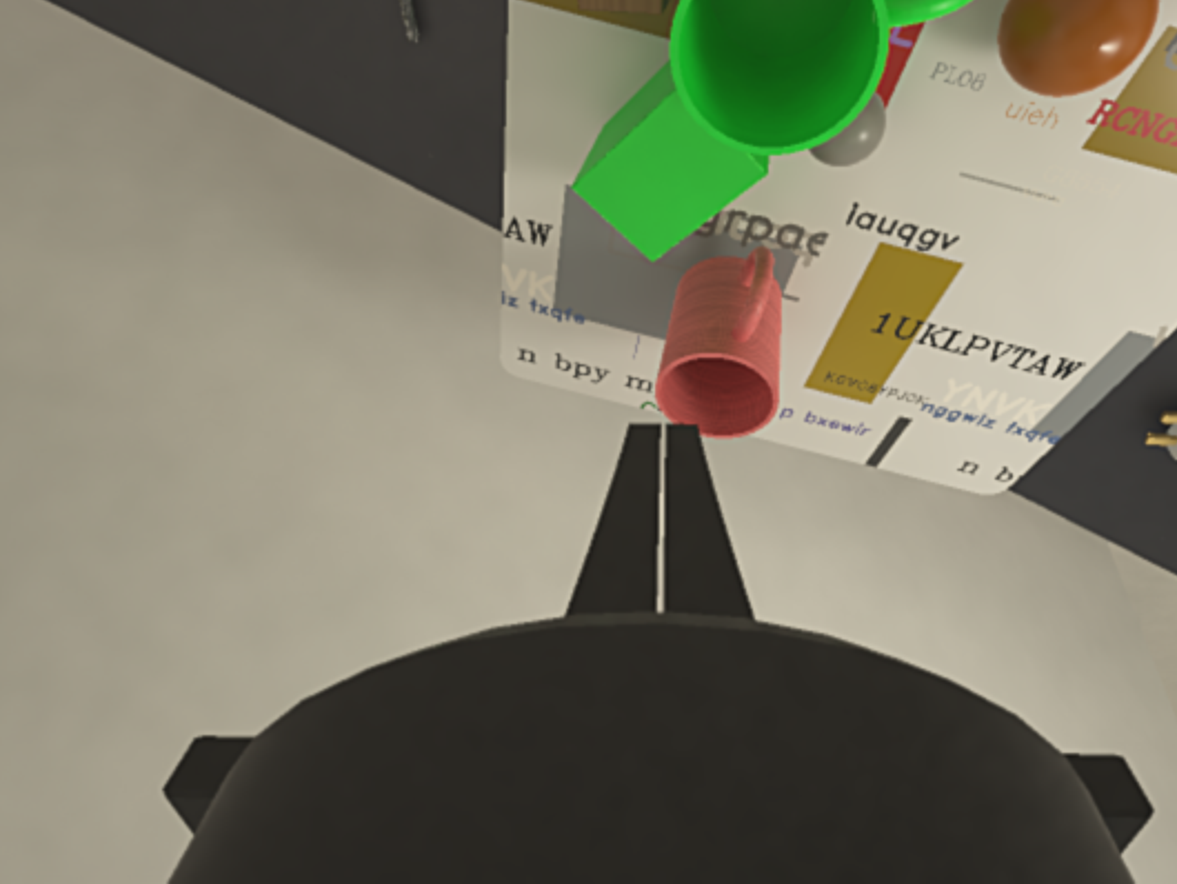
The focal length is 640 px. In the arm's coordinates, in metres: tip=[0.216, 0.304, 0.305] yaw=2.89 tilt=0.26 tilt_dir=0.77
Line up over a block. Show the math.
Block: at (662, 169)
Going straight down, the gripper lands at: (742, 38)
Error right in the picture: about -0.028 m
Error up in the picture: about -0.037 m
Picture right, in the arm's axes = (cos(yaw), sin(yaw)) = (cos(2.89), sin(2.89)) = (-0.969, 0.249)
Picture up, in the arm's axes = (-sin(yaw), cos(yaw)) = (-0.249, -0.969)
Move = error right * picture right + error up * picture up = -0.028 * (-0.969, 0.249) + (-0.037) * (-0.249, -0.969) = (0.036, 0.029) m
Goal = tip + move = (0.216, 0.304) + (0.036, 0.029) = (0.252, 0.333) m
Distance to move = sqrt(0.036^2 + 0.029^2) = 0.046 m
Lined up already (within 0.02 m)? 0.046 >= 0.02, so no
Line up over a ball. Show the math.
Ball: at (856, 136)
Going straight down, the gripper lands at: (742, 38)
Error right in the picture: about 0.057 m
Error up in the picture: about -0.029 m
Picture right, in the arm's axes = (cos(yaw), sin(yaw)) = (cos(2.89), sin(2.89)) = (-0.969, 0.249)
Picture up, in the arm's axes = (-sin(yaw), cos(yaw)) = (-0.249, -0.969)
Move = error right * picture right + error up * picture up = 0.057 * (-0.969, 0.249) + (-0.029) * (-0.249, -0.969) = (-0.048, 0.042) m
Goal = tip + move = (0.216, 0.304) + (-0.048, 0.042) = (0.168, 0.346) m
Distance to move = sqrt((-0.048)^2 + 0.042^2) = 0.064 m
Lined up already (within 0.02 m)? 0.064 >= 0.02, so no
